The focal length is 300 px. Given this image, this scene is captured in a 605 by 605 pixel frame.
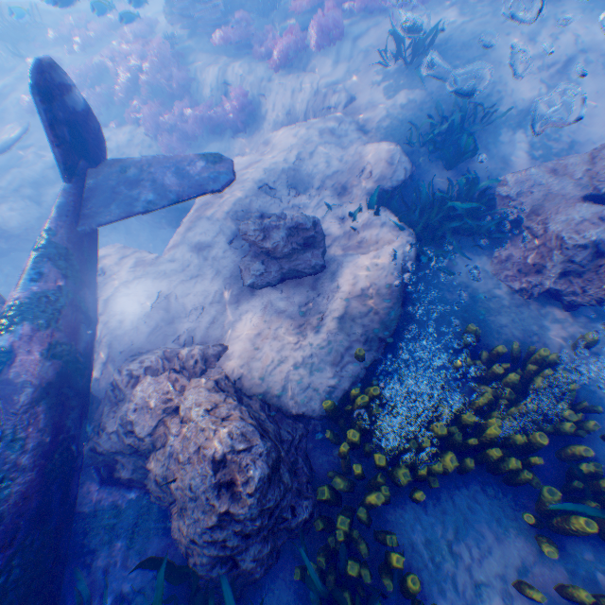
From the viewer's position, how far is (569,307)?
194 inches

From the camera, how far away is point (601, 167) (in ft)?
15.8

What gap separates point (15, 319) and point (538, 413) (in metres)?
6.76

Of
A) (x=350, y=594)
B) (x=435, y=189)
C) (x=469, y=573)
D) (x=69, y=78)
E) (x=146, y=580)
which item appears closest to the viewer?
(x=350, y=594)

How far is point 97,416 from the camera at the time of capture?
170 inches

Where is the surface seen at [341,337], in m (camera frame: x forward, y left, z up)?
(4.47, -0.58, -0.52)

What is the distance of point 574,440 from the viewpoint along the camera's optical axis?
3914 mm

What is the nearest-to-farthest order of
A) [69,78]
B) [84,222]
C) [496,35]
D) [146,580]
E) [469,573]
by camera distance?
[469,573], [146,580], [84,222], [69,78], [496,35]

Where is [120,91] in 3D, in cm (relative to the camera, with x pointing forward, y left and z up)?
(1280, 770, 894)

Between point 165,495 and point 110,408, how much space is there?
62.8 inches

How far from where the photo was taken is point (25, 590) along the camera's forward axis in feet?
9.59

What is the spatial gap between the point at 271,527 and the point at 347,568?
2.76 ft

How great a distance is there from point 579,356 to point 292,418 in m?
4.39

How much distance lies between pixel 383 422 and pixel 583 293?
12.5 feet

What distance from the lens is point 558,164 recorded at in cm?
544

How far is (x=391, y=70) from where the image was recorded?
28.5ft

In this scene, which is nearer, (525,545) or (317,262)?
(525,545)

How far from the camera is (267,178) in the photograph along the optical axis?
7.02 m

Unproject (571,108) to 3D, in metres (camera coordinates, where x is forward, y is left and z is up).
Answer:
(7.03, -6.25, 4.52)

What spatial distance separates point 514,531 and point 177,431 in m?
3.99

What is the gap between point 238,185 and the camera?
266 inches

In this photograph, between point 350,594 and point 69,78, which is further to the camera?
point 69,78
